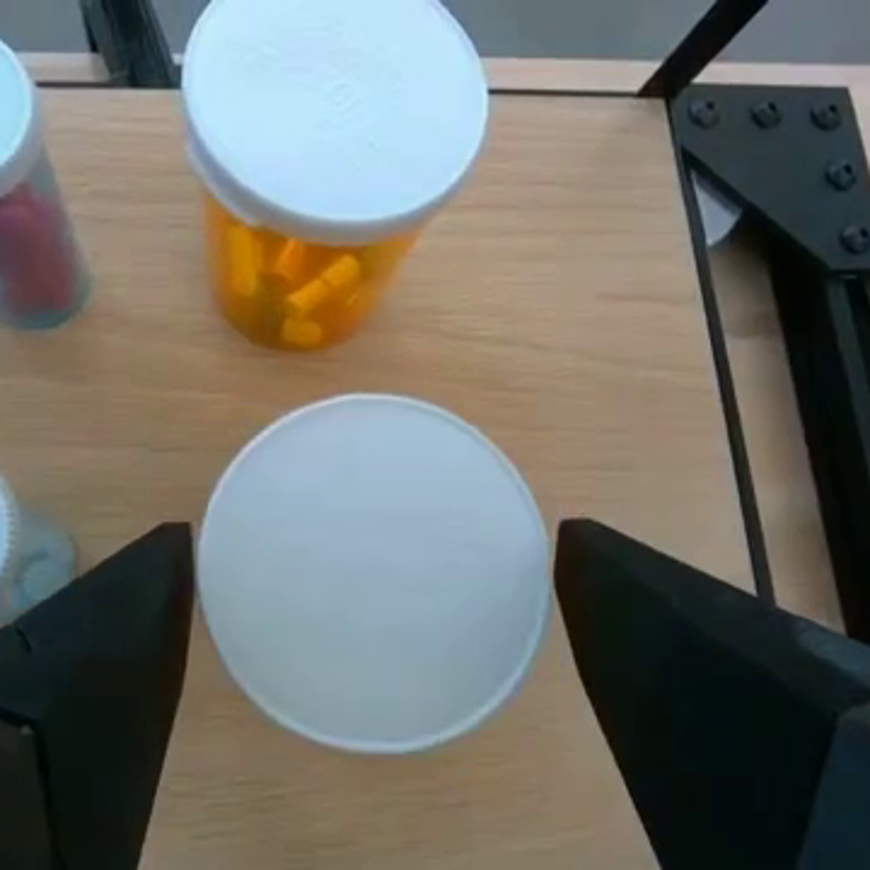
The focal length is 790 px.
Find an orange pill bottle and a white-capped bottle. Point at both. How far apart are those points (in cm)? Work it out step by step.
Orange pill bottle: at (329, 180), depth: about 11.1 cm
White-capped bottle: at (373, 573), depth: about 9.3 cm
Gap in the image plane: about 5.2 cm
Depth gap = 11.1 - 9.3 = 1.8 cm
Straight-line distance = sqrt(gap in the image plane^2 + depth gap^2) = sqrt(5.2^2 + 1.8^2) = 5.5 cm
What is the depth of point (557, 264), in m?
0.18
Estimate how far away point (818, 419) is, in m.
0.23
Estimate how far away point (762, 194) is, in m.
0.22
